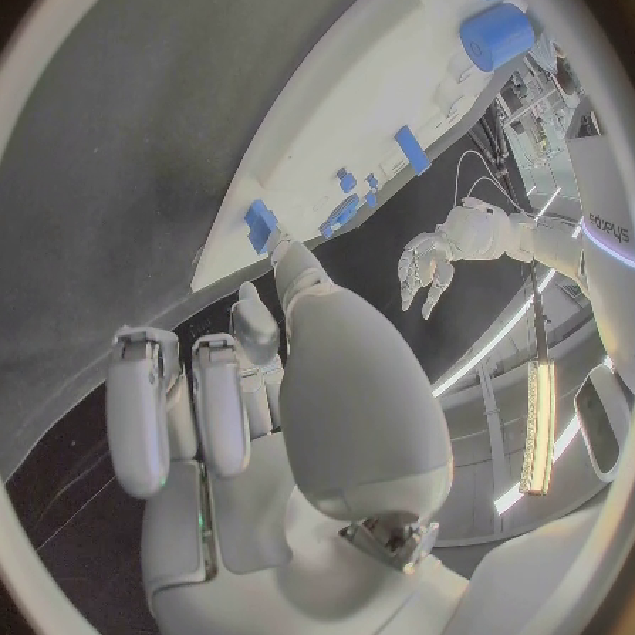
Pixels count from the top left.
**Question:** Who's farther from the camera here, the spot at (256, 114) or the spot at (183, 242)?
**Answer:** spot at (183, 242)

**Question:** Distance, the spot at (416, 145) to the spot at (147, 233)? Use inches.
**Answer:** 7.9

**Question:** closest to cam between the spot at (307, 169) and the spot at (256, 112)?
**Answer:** spot at (256, 112)

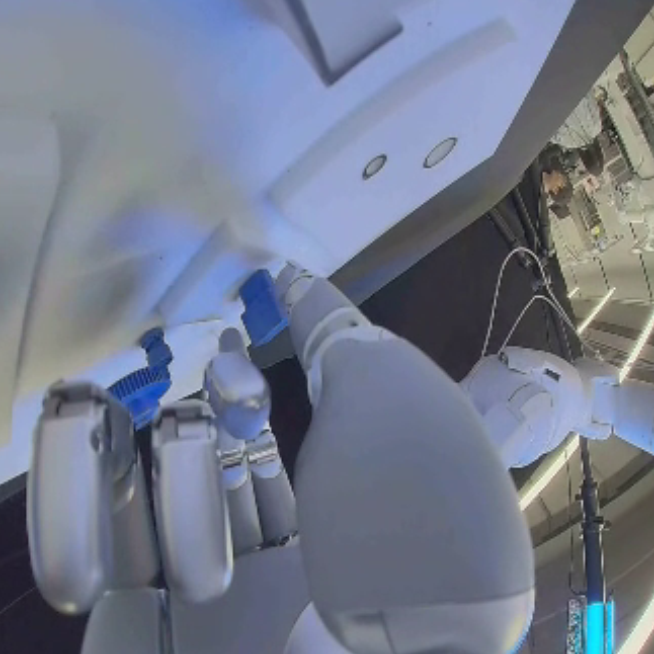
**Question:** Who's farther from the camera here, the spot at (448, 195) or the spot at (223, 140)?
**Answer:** spot at (448, 195)

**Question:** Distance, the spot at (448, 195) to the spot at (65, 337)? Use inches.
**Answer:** 12.3

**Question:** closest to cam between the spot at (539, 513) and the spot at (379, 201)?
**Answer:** spot at (379, 201)

